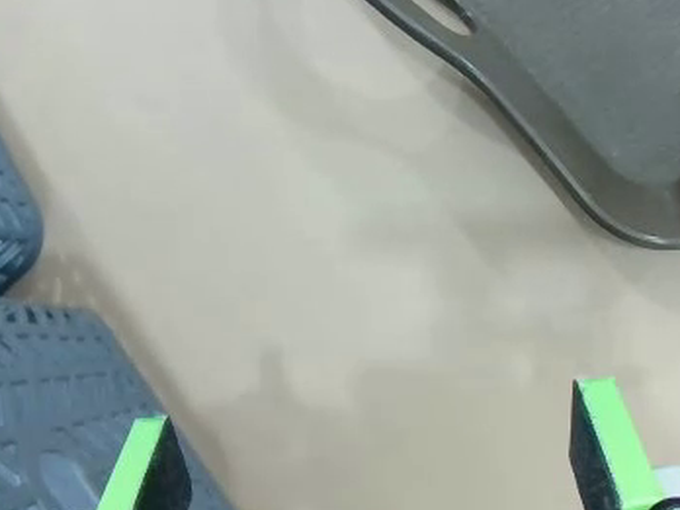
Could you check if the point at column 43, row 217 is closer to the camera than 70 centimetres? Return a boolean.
true
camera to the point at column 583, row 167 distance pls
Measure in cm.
Looks like 21.7 centimetres.
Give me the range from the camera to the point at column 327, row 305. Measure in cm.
It's about 25.2 centimetres away.
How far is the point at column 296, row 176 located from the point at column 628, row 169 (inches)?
Best guess: 4.7 inches.
